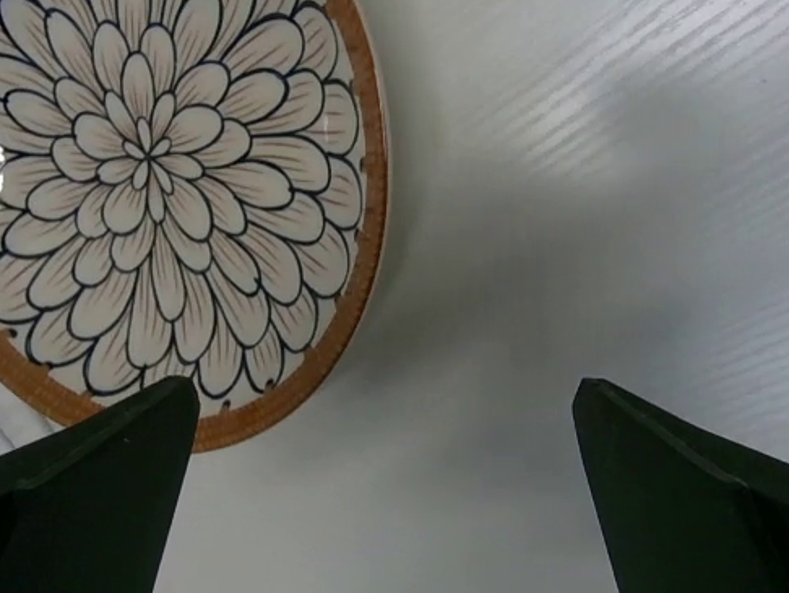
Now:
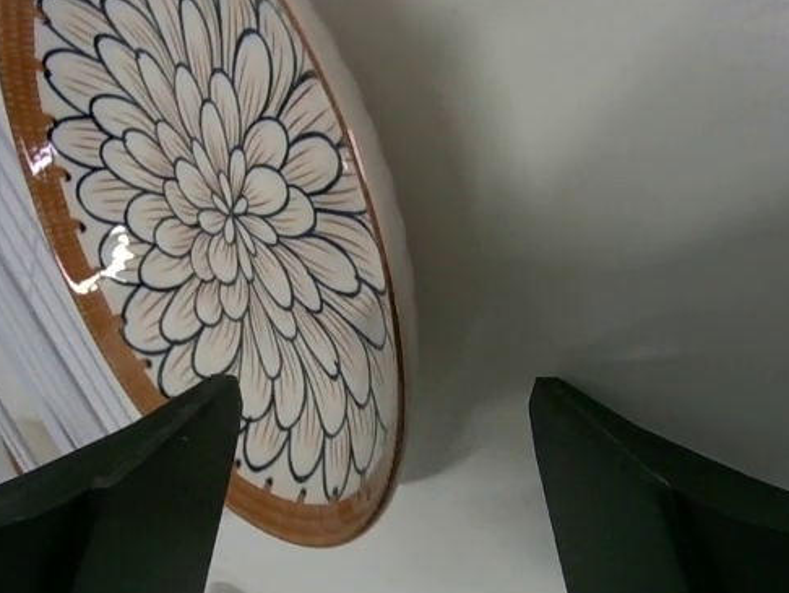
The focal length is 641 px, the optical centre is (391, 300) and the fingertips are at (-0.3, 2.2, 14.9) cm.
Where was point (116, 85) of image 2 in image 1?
[10, 44]
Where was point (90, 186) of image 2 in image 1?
out of view
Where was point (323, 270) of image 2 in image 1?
[253, 191]
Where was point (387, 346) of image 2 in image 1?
[329, 235]
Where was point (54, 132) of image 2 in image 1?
out of view
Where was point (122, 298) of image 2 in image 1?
out of view
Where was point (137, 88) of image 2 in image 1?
[37, 48]
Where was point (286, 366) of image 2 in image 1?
[192, 302]
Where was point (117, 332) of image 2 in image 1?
out of view
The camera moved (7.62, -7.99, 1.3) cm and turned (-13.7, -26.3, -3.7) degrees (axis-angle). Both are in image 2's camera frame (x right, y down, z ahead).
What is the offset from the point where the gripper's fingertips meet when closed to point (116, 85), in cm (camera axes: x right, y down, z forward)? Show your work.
In image 1: (10, 44)
Lens distortion: small
Corrected for the turn = (10, 44) rotated by (13.7, 26.3, 3.7) degrees = (339, -118)
Disparity in x = 339 - 116 = 223 px
Pixels from centre = 339 - 391 = -52 px
Depth = (focal length * move right - pixels from centre * move ahead) / disparity = (641 * 7.62 - (-52) * 1.3) / 223 = (4884.42 - (-67.6)) / 223 = 4952.02 / 223 = 22.2 cm
Right of the camera = (x - centre x) * depth / focal length = (116 - 391) * 22.2 / 641 = -9.5 cm
Down from the camera = (y - centre y) * depth / focal length = (85 - 300) * 22.2 / 641 = -7.4 cm
Offset = (right, down, depth) - fingertips = (-9.5, -7.4, 22.2) - (-0.3, 2.2, 14.9) = (-9.2, -9.6, 7.3) cm
Between the fingers? no
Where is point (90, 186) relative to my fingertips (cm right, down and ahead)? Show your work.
In image 1: out of view, so can't triangulate
Estimated depth ≈ 24.6 cm
Right of the camera ≈ -11.7 cm
Down from the camera ≈ -4.4 cm
Offset = (right, down, depth) - fingertips = (-11.7, -4.4, 24.6) - (-0.3, 2.2, 14.9) = (-11.4, -6.6, 9.7) cm
Between the fingers? no
